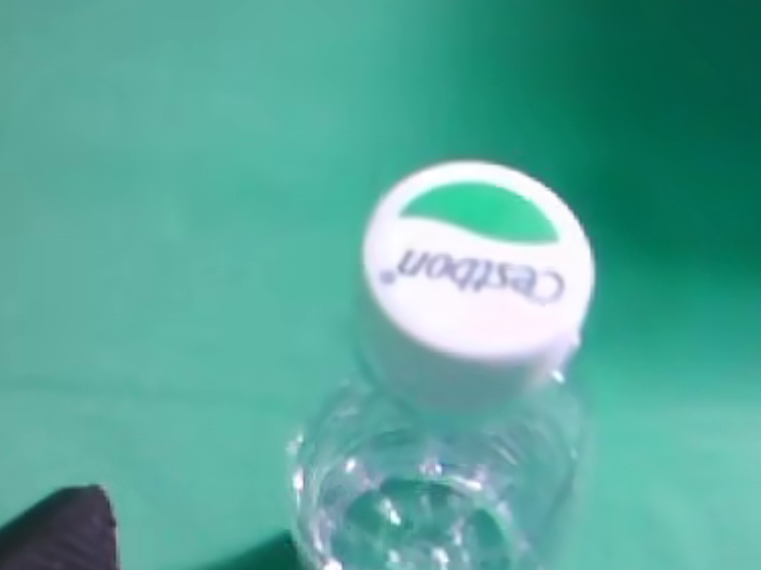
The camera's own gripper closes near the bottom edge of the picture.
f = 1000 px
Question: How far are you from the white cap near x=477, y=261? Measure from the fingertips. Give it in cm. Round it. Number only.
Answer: 4

